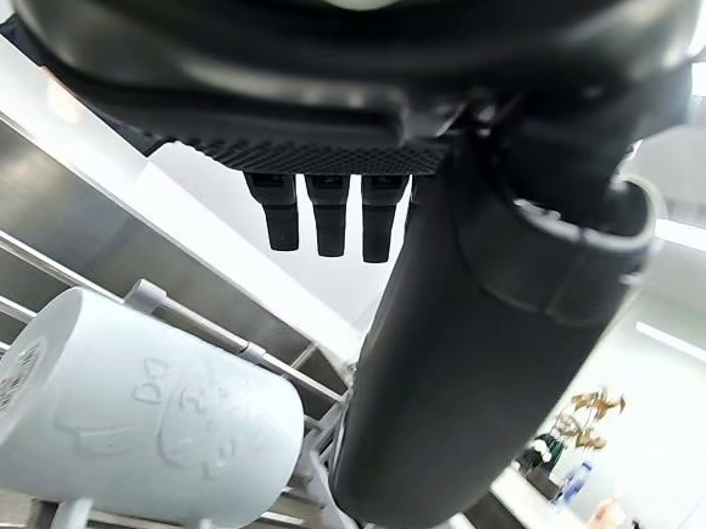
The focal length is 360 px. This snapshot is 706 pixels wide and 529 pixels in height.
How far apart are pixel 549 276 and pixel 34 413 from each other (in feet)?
0.501

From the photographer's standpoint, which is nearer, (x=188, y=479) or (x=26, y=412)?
(x=26, y=412)

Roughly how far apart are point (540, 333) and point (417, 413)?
0.024 metres

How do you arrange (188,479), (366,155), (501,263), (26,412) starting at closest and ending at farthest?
(501,263) < (366,155) < (26,412) < (188,479)

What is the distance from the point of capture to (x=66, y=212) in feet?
0.921

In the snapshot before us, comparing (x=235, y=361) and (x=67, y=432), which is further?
(x=235, y=361)

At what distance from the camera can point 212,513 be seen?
0.500 feet

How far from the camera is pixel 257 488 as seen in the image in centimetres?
16.1

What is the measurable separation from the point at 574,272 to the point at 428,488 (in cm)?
5.0

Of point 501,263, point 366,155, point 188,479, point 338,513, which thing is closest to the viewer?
point 501,263

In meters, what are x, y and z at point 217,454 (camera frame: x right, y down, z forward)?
(-0.057, 0.080, 0.150)

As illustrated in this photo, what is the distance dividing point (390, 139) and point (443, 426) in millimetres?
47

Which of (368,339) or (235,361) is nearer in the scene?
(368,339)

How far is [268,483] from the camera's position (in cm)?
16.4

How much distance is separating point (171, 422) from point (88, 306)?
0.055m

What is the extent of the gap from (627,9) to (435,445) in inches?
2.53

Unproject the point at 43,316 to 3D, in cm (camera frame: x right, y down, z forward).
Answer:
(-13.8, 2.3, 16.2)

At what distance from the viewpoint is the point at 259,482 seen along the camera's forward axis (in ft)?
0.530

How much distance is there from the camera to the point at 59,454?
11.9cm

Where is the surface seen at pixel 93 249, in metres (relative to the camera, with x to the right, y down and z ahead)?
(-0.209, -0.012, 0.295)

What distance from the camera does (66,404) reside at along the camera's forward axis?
0.396ft

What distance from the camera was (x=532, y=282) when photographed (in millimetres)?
47

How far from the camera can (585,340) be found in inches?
1.94
